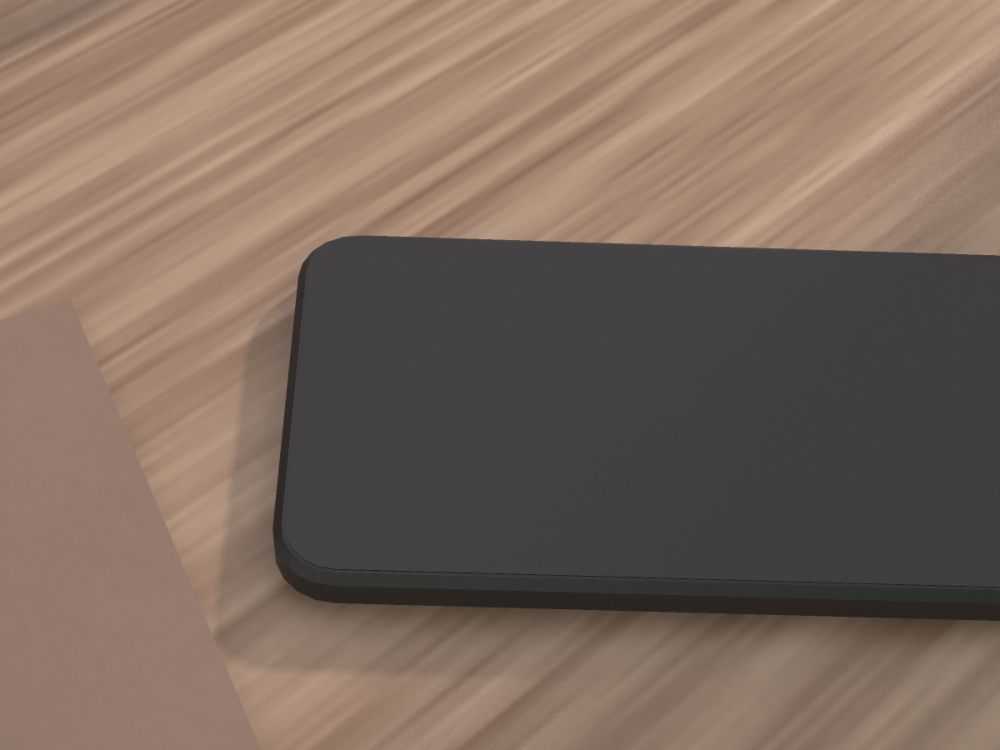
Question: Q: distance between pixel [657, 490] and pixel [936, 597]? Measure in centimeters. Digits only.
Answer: 4.6

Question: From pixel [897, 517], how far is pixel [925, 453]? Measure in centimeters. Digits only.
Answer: 1.4

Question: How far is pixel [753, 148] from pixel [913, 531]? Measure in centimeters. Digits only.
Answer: 9.7

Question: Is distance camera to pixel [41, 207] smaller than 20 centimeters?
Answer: No.

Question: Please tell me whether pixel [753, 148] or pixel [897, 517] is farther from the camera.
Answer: pixel [753, 148]

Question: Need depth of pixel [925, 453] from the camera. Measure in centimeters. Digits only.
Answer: 30.6

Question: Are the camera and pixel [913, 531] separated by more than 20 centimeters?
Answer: Yes.

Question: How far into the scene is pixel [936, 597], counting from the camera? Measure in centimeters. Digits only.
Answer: 29.0

